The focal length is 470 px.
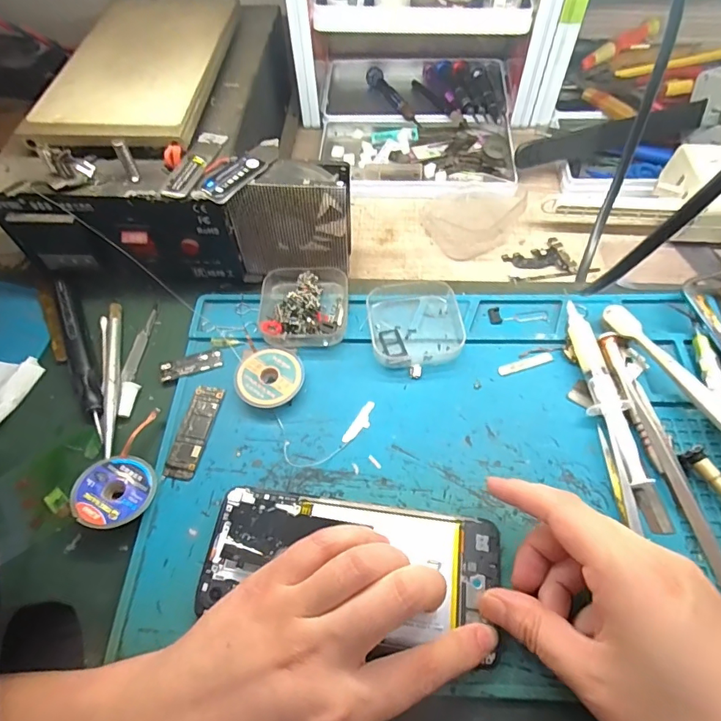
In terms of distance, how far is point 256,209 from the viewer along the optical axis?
309mm

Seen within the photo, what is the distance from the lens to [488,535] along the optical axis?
10.03 inches

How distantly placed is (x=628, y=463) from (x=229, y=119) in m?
0.35

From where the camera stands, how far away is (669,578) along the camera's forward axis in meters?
0.18

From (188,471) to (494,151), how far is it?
0.38 meters

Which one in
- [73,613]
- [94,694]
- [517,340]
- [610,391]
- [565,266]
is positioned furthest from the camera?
[565,266]

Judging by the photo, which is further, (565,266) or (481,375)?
(565,266)

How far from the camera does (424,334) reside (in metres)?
0.33

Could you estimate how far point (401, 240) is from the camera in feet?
1.29

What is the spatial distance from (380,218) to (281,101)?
0.16 metres

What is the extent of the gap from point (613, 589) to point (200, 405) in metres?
0.25

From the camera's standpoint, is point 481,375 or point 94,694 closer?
point 94,694

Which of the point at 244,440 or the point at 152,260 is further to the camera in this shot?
the point at 152,260

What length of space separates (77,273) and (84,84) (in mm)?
131

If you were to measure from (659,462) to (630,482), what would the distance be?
0.03 m

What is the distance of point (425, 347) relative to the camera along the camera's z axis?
325 millimetres

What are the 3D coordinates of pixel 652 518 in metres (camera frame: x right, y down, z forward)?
(0.165, 0.089, 0.263)

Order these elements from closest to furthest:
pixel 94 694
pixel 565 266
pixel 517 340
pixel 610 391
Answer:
pixel 94 694
pixel 610 391
pixel 517 340
pixel 565 266

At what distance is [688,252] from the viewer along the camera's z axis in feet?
1.24

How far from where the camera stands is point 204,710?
0.585 ft

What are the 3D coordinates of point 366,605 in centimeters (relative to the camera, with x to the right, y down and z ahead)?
(0.2, 10.2, 19.0)

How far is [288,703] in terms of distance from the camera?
176mm

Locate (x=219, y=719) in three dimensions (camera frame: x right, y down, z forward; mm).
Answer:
(-55, 140, 177)
